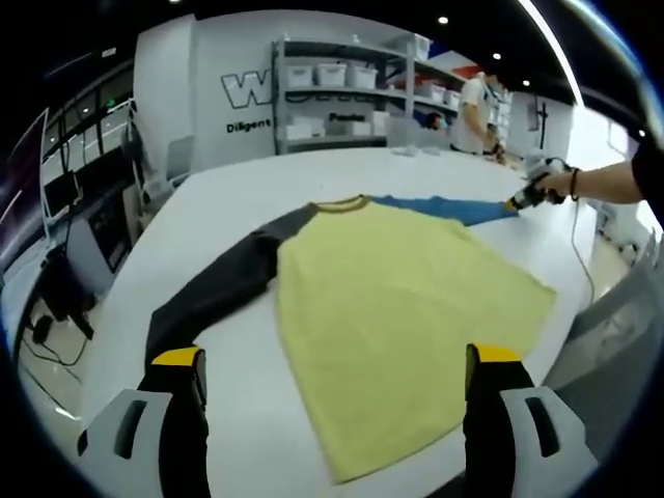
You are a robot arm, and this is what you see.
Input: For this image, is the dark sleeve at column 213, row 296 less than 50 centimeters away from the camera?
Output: yes
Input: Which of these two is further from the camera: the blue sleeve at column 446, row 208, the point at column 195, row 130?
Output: the point at column 195, row 130
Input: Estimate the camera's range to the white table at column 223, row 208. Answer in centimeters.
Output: roughly 47.5 centimeters
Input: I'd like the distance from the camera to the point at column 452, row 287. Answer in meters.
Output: roughly 0.250 meters
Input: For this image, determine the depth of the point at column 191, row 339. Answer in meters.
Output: roughly 0.187 meters
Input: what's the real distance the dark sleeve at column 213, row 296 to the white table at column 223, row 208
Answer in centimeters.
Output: roughly 31.5 centimeters
